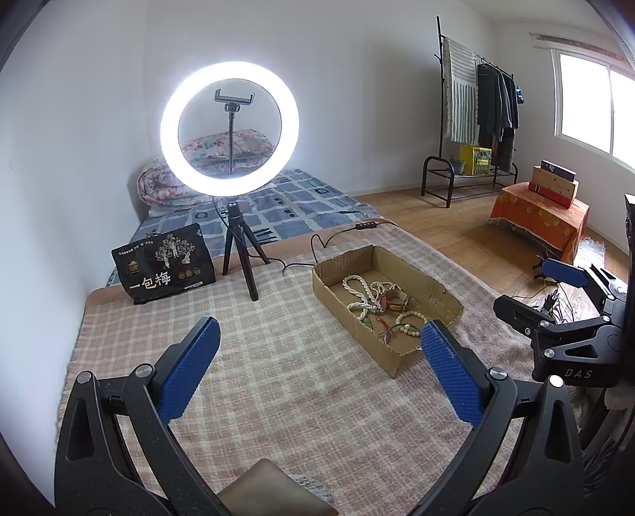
Query: From this vantage point, how far off is pixel (244, 156)? Give it in m. Roughly is fine.
Result: 1.07m
Query: From this vantage point, how far off is pixel (290, 109)? Give it in m. Roughly is fine.
Result: 0.39m
Query: From this vantage point, how far off is pixel (472, 386)? Give it in m. Roughly is fine.
Result: 0.06m
